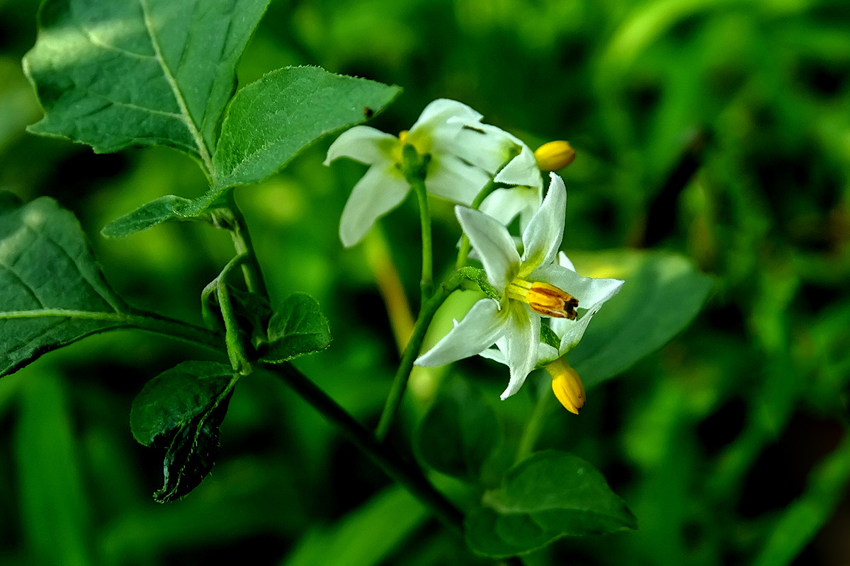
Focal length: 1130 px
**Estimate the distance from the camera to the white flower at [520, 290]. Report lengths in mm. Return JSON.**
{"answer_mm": 52}

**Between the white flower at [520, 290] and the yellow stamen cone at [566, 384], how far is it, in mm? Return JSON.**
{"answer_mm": 5}

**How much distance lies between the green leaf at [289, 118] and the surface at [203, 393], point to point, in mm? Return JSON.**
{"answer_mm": 13}

